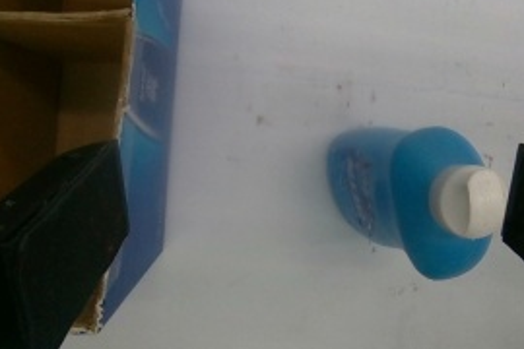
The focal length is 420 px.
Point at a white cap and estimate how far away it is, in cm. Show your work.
Pixel: (466, 200)
Edges: (468, 165), (468, 237)
Size in pixels = 237 - 165 = 72 px
Real size ≈ 3.3 cm
Distance = focal length * real size / size in pixels = 420 * 3.3 / 72 = 19.2 cm
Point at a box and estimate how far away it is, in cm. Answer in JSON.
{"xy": [41, 41], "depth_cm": 25.4}
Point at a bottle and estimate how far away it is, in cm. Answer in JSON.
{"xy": [418, 194], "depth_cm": 21.2}
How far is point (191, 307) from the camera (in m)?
0.35
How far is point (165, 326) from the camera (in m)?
0.35
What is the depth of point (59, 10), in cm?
32.7
